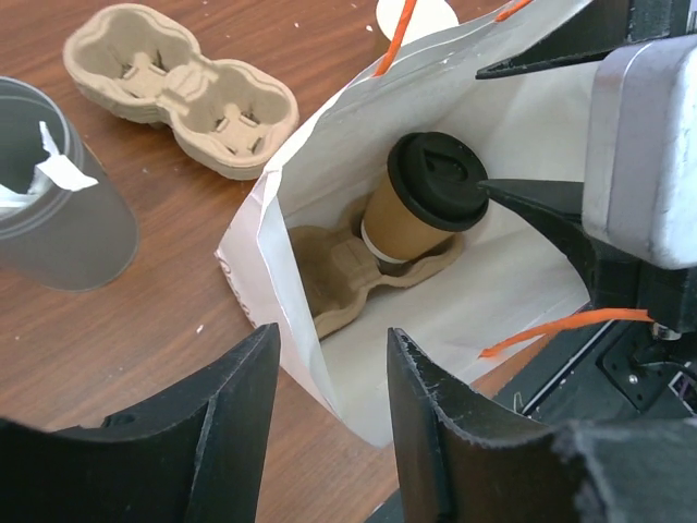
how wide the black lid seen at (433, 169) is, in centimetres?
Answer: 9.1 cm
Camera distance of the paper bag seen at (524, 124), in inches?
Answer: 11.9 in
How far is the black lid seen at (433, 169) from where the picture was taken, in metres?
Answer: 0.331 m
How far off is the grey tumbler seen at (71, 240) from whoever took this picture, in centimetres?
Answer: 30.6 cm
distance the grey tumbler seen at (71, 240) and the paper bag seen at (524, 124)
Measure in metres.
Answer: 0.338 m
